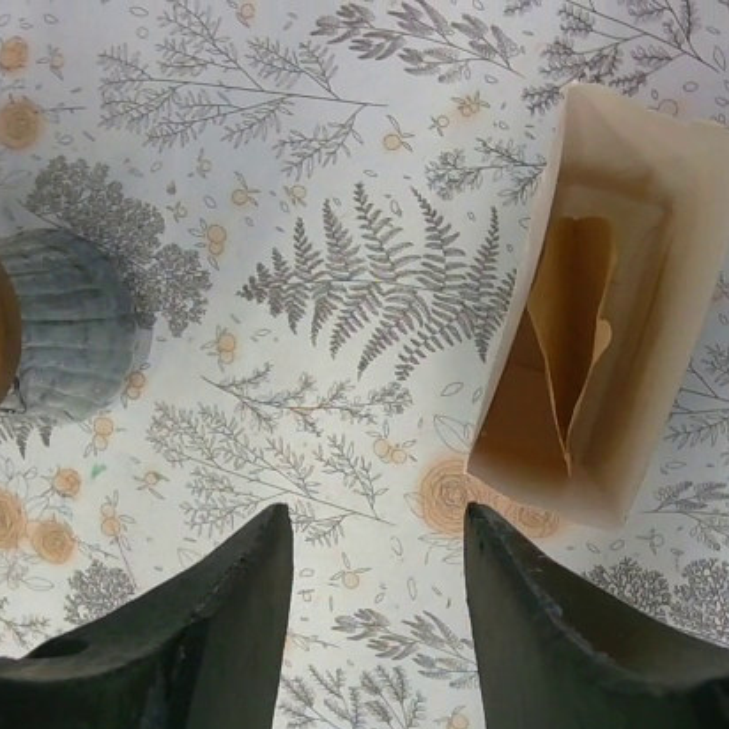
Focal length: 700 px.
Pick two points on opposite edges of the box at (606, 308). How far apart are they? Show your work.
Physical span ≈ 13.4 cm
Opposite edges: (549, 508), (662, 115)
Apparent span = √((662 − 549)² + (508 − 115)²) = 409 px
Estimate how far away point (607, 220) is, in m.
0.303
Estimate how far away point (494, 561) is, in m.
0.112
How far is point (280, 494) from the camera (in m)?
0.393
